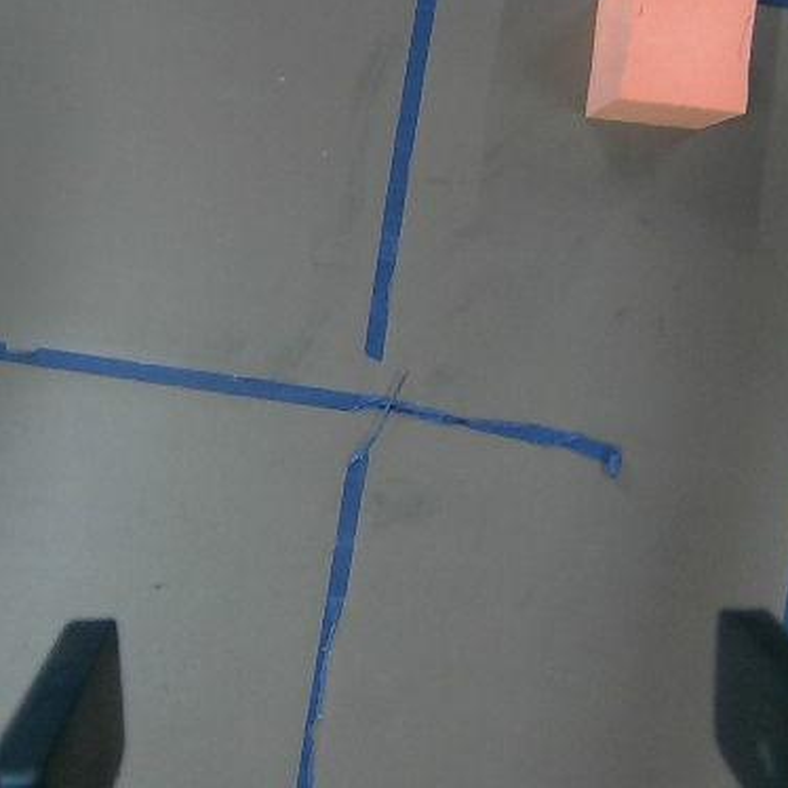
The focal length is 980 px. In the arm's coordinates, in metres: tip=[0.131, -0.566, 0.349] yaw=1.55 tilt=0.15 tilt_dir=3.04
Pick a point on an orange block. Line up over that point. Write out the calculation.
Orange block: at (675, 28)
Where the gripper would land: (362, 430)
Gap right in the image ≈ 0.145 m
Gap up in the image ≈ 0.185 m
Image right, in the arm's axes = (cos(yaw), sin(yaw)) = (cos(1.55), sin(1.55)) = (0.021, 1.000)
Image up, in the arm's axes = (-sin(yaw), cos(yaw)) = (-1.000, 0.021)
Move = gap right × image right + gap up × image up = 0.145 × (0.021, 1.000) + 0.185 × (-1.000, 0.021) = (-0.182, 0.149) m
Goal = tip + move = (0.131, -0.566) + (-0.182, 0.149) = (-0.051, -0.417) m
Length of the move = √((-0.182)² + 0.149²) = 0.235 m
Lined up before moving (within 0.02 m)? 0.235 ≥ 0.02, so no
